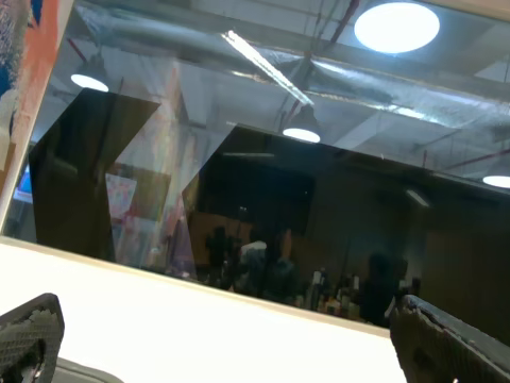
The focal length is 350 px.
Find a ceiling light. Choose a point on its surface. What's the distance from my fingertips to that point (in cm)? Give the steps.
Where the fingertips would meet: pixel (222, 314), depth ≈ 9.5 cm
Ceiling light: pixel (398, 26), depth ≈ 92.0 cm
Ahead = object depth - fingertip depth = 92.0 - 9.5 = 82.5 cm
Right of the fingertips ≈ 46.7 cm
Down from the fingertips ≈ -48.1 cm
Distance = sqrt(ahead^2 + right^2 + down^2) = sqrt(82.5^2 + 46.7^2 + (-48.1)^2) = 106.3 cm
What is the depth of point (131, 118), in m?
0.90
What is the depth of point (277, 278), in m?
0.87
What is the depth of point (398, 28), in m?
0.92
